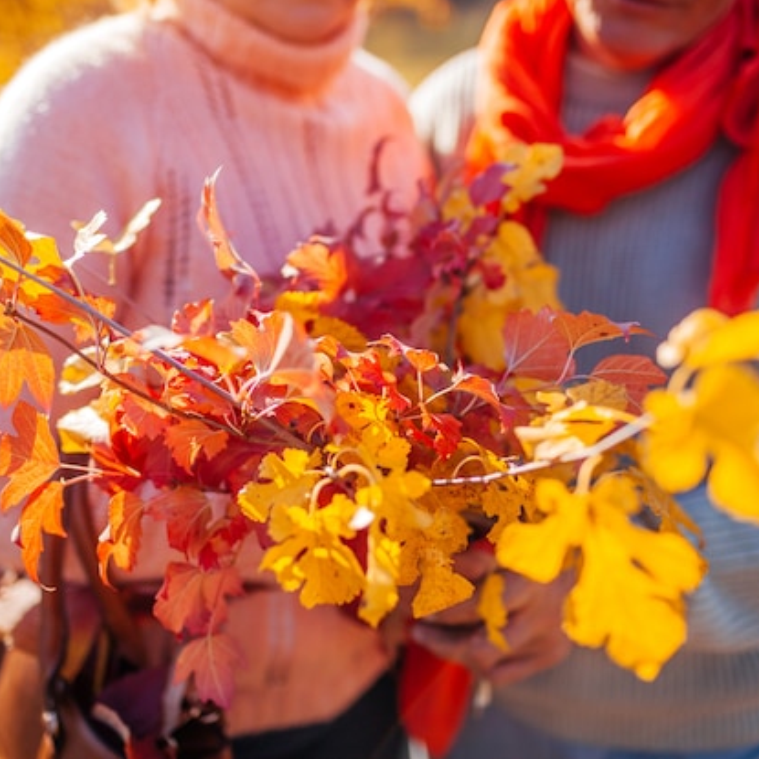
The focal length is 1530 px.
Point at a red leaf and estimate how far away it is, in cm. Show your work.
Location: (225, 245)
Opposite edges: (202, 187), (249, 300)
Span in the image = √((249 − 202)² + (300 − 187)²) = 122 px
Actual span ≈ 6.6 cm
Distance from the camera = focal length × actual span / span in the image = 1530 × 6.6 / 122 = 82.8 cm
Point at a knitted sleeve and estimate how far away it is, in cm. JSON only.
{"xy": [42, 203], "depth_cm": 105.7}
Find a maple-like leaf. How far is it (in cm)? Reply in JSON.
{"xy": [750, 335], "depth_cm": 56.9}
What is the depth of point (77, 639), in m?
0.995
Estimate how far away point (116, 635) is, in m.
1.008
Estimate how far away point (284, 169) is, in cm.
124.0
